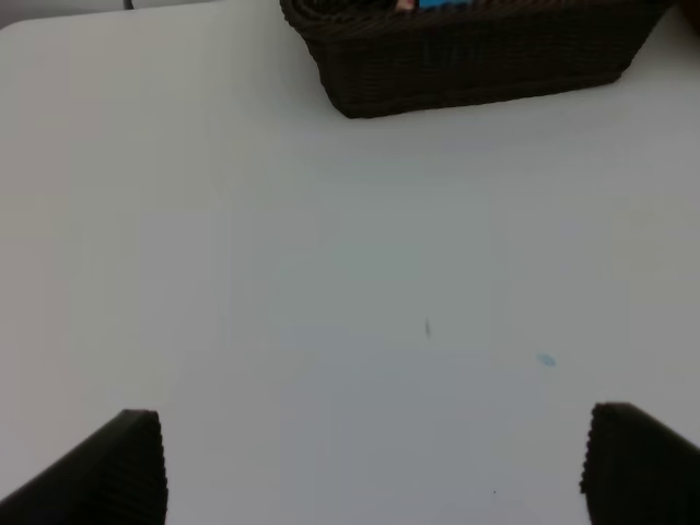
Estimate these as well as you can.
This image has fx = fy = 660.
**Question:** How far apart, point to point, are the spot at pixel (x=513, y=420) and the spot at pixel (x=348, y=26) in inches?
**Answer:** 9.9 inches

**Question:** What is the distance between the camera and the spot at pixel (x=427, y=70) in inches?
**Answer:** 18.1 inches

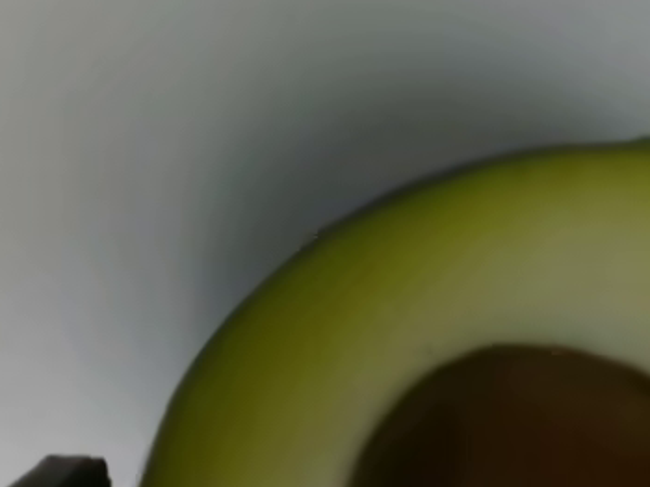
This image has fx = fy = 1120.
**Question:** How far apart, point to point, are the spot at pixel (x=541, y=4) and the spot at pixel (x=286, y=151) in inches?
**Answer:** 1.3 inches

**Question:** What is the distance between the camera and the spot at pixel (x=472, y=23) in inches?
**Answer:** 4.7 inches

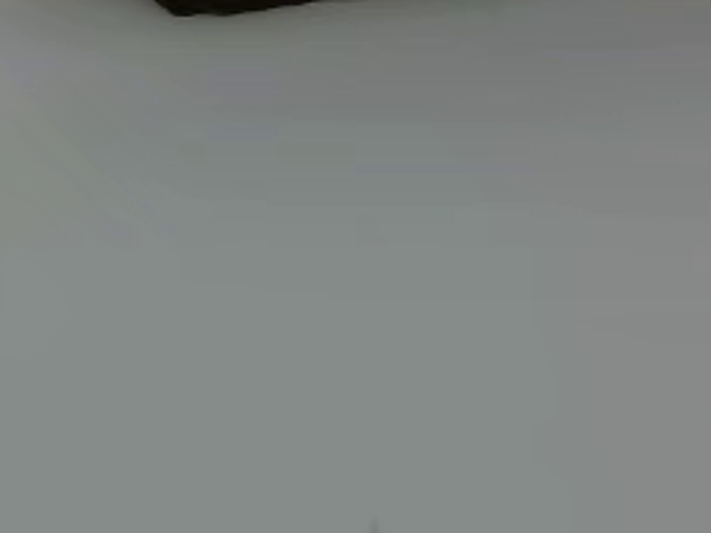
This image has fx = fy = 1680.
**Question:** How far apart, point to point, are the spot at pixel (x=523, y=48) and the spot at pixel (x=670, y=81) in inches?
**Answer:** 1.7 inches

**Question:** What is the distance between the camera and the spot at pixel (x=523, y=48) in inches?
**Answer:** 19.5 inches

